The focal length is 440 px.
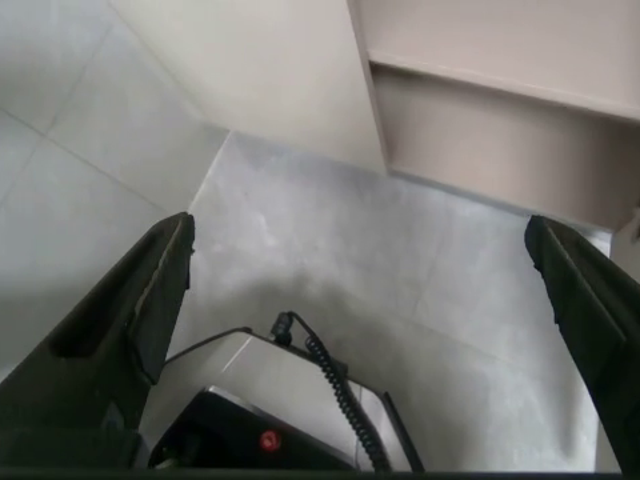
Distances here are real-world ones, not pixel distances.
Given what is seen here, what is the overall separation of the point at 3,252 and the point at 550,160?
2.898 feet

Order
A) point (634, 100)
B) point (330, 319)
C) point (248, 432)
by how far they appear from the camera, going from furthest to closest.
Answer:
point (330, 319), point (248, 432), point (634, 100)

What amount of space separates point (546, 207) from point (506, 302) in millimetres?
186

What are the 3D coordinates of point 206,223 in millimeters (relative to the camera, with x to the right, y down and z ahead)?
(-253, -37, 980)

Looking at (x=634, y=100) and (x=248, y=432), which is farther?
(x=248, y=432)

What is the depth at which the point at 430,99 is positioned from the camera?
0.827 m

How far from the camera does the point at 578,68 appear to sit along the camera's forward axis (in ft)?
1.603

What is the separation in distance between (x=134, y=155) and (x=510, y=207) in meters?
0.694

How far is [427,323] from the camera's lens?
82.0cm

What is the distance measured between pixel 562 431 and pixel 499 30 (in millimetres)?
632

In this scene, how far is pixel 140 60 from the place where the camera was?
0.733 meters

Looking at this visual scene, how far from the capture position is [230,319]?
0.923 meters

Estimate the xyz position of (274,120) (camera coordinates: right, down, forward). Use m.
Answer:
(-0.075, -0.198, 0.725)

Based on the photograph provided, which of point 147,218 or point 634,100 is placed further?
point 147,218

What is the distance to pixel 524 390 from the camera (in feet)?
2.448

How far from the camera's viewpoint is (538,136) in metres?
0.756

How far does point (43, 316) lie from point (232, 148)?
0.511 metres

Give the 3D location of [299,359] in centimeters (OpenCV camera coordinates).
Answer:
(-2.9, 17.2, 62.8)

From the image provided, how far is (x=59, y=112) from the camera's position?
64.9 centimetres

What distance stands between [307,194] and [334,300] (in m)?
0.242

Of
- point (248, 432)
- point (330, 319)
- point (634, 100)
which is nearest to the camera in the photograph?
point (634, 100)

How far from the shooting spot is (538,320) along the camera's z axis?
0.765 metres
